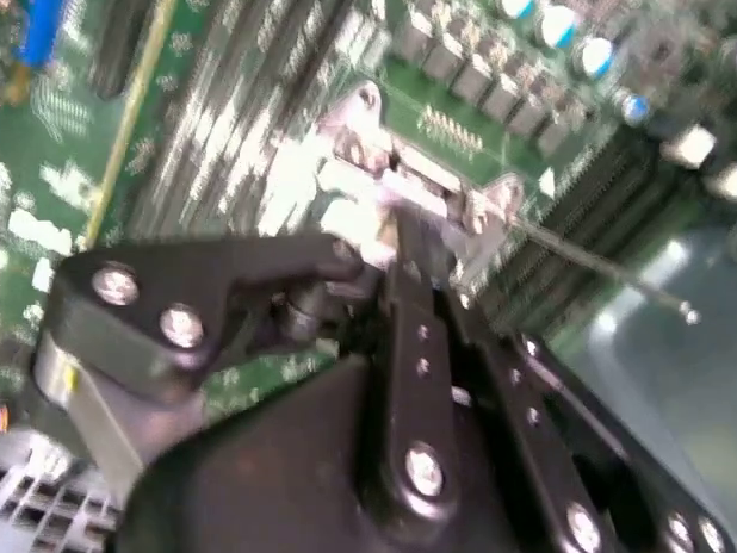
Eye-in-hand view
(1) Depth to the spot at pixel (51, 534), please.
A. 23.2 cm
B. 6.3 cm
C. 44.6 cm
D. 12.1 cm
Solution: A
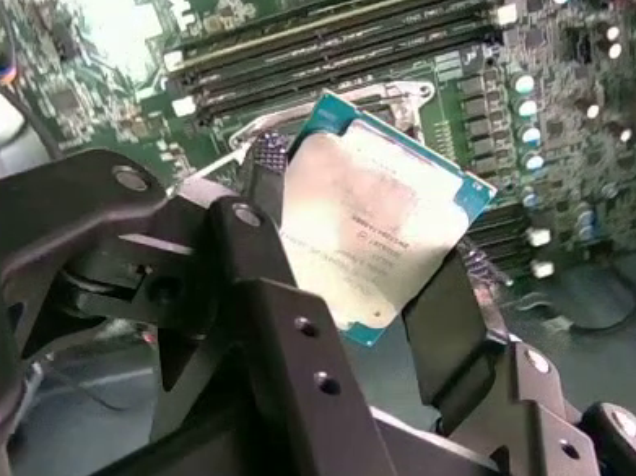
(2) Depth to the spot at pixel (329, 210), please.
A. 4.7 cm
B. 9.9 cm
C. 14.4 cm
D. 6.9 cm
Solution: C
